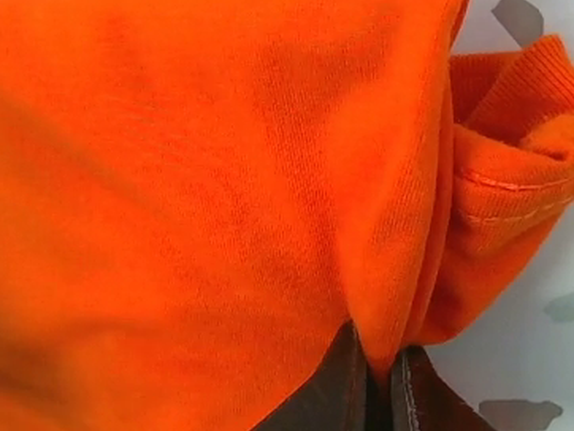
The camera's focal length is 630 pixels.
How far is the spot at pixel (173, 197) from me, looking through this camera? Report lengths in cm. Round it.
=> 14 centimeters
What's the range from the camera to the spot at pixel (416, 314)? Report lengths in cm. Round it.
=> 12 centimeters
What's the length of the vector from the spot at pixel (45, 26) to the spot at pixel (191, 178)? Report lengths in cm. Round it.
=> 4 centimeters
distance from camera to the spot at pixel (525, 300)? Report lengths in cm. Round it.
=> 13 centimeters
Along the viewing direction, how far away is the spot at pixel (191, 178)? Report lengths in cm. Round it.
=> 13 centimeters
